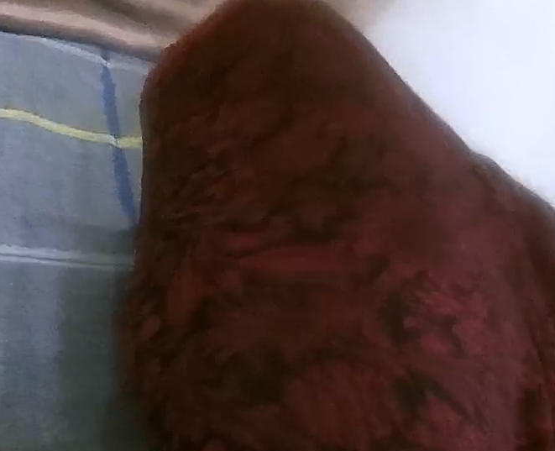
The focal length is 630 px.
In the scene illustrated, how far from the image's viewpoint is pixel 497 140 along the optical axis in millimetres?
665

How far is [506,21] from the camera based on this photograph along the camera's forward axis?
1.881 feet

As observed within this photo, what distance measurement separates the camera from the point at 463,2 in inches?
21.74

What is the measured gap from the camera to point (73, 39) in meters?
0.440

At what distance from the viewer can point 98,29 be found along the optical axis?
44.6 cm

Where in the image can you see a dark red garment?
[342, 336]

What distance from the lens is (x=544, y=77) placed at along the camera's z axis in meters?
0.625
